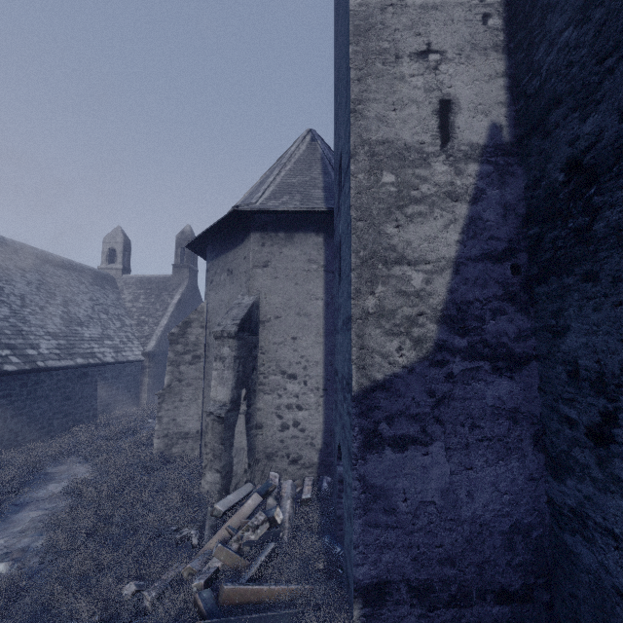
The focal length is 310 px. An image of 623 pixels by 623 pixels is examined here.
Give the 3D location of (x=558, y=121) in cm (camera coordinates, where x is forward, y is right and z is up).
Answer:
(378, 300, 231)

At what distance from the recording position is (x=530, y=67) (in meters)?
4.31

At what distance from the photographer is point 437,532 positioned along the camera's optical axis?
3.83 m

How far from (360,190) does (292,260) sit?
170 inches

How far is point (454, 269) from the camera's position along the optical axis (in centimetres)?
426

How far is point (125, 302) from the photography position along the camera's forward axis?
2181 centimetres

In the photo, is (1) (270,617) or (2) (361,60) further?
(2) (361,60)

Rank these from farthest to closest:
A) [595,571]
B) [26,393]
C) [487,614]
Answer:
[26,393] → [487,614] → [595,571]

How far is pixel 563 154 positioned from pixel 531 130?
812 mm

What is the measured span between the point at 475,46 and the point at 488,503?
6.45 m

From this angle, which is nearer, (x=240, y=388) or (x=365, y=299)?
(x=365, y=299)

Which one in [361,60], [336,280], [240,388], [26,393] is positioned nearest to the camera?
[361,60]

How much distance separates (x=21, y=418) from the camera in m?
10.2

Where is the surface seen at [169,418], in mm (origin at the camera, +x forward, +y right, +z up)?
(9922, -4511, -3395)

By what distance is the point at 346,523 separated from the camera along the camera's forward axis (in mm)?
4566

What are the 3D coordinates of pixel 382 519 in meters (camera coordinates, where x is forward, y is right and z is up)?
(3.85, 0.87, -2.57)

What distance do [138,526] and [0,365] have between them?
7496 millimetres

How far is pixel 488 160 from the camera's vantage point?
14.6ft

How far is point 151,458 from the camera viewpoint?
9312 millimetres

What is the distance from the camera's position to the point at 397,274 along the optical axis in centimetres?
425

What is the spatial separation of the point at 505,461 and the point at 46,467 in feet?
39.3

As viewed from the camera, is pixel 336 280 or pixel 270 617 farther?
pixel 336 280

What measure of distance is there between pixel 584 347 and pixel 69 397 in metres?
15.6
